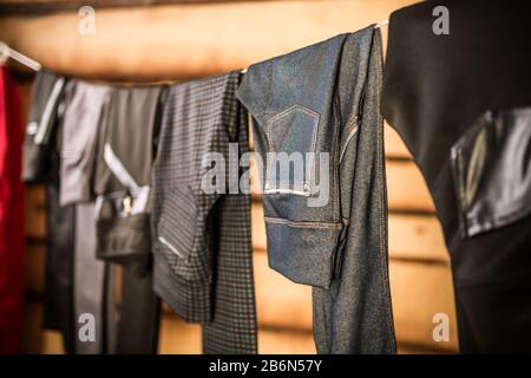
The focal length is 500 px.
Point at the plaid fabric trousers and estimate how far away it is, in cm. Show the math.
Pixel: (203, 219)
Opposite edges: (194, 82), (215, 351)
Size in pixels = √((215 − 194)² + (351 − 82)²) = 270 px
Actual size ≈ 57.2 cm
Distance = focal length × actual size / size in pixels = 500 × 57.2 / 270 = 105.9 cm
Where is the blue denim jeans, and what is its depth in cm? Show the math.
Pixel: (327, 184)
Opposite edges: (308, 47), (351, 352)
Size in pixels = √((351 − 308)² + (352 − 47)²) = 308 px
Actual size ≈ 53.8 cm
Distance = focal length × actual size / size in pixels = 500 × 53.8 / 308 = 87.3 cm
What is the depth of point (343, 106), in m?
0.864
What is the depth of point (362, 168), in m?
0.864
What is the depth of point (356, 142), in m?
0.857
